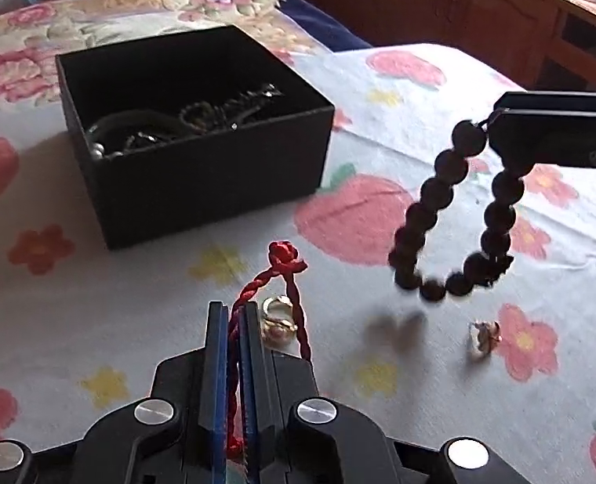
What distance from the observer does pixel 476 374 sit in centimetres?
20.7

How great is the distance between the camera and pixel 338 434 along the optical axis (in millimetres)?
76

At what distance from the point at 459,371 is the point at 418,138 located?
7.48 inches

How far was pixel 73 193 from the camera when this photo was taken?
254 mm

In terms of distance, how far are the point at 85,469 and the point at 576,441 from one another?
0.695 ft

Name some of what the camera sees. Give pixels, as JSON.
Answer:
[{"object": "black box", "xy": [195, 127]}, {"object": "gold ring", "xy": [280, 309]}, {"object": "red cord bracelet", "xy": [286, 263]}]

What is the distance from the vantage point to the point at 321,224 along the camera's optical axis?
26.4 cm

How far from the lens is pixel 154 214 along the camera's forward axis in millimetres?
227

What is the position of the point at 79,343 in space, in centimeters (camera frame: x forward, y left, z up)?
(19.0, 9.3, -4.6)

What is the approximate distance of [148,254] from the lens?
9.12 inches

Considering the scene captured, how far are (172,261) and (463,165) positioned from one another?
14.2 cm

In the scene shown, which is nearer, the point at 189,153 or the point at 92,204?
the point at 189,153

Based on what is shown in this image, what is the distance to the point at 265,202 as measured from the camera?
0.865ft

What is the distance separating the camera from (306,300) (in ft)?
0.742

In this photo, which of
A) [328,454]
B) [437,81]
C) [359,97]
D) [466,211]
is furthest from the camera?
[437,81]

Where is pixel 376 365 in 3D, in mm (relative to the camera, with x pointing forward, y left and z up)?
(206, -35, -54)

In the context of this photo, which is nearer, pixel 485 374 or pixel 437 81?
pixel 485 374

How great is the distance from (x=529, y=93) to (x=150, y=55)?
23.7 cm
